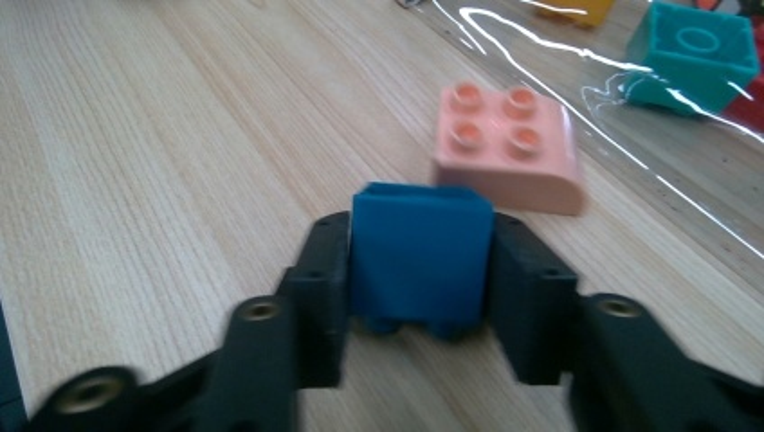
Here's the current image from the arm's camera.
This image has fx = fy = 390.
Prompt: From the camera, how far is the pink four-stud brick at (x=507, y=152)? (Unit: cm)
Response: 10.8

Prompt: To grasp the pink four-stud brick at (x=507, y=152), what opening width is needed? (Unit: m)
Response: 0.039

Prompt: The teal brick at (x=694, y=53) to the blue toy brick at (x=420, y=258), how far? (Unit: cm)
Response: 12.3

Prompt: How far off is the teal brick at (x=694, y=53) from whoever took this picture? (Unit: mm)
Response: 128

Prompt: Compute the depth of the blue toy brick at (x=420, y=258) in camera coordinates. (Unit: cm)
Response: 8.2

